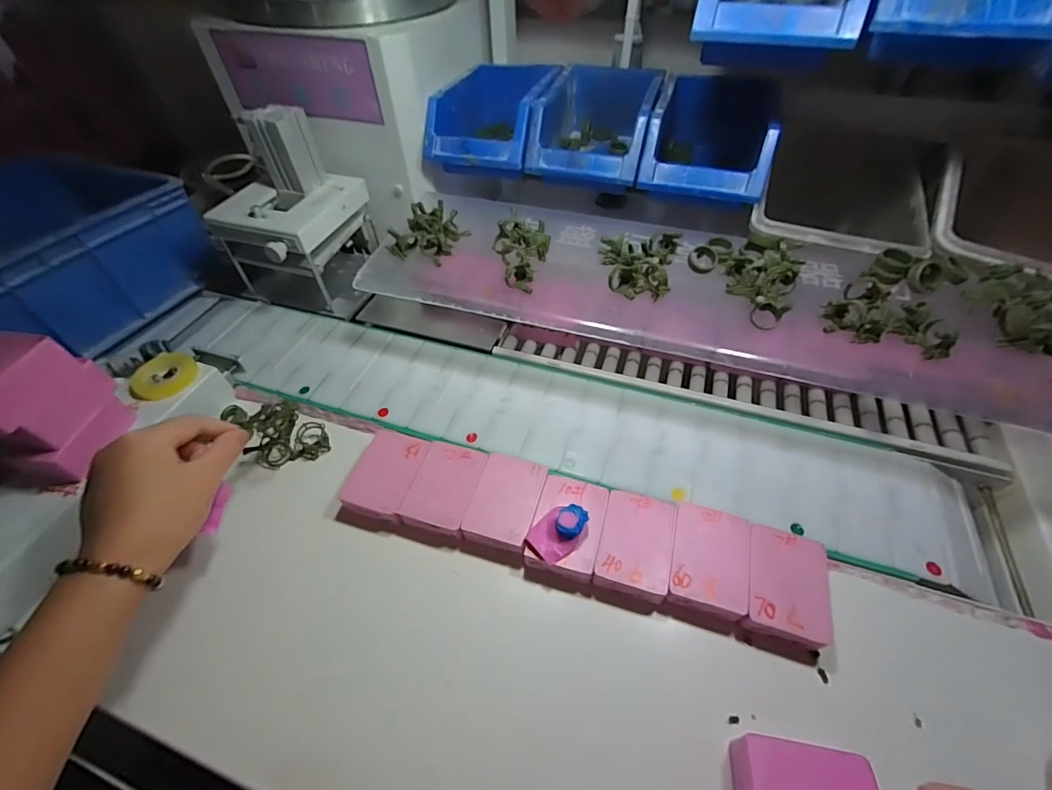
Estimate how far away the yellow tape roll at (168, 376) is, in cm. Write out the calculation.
Edges: (129, 393), (195, 360)
True span: about 7.1 cm
Apparent span = sqrt((195 - 129)^2 + (393 - 360)^2) = 74 px
Focal length: about 450 px
Depth = focal length * true span / apparent span = 450 * 7.1 / 74 = 43.2 cm
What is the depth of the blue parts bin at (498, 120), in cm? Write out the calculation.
Edges: (424, 160), (560, 66)
True span: about 20.6 cm
Apparent span = sqrt((560 - 424)^2 + (160 - 66)^2) = 165 px
Depth = focal length * true span / apparent span = 450 * 20.6 / 165 = 56.2 cm
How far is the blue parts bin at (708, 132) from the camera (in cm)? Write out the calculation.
Edges: (645, 139), (778, 139)
True span: about 14.5 cm
Apparent span = 778 - 645 = 133 px
Depth = focal length * true span / apparent span = 450 * 14.5 / 133 = 49.1 cm
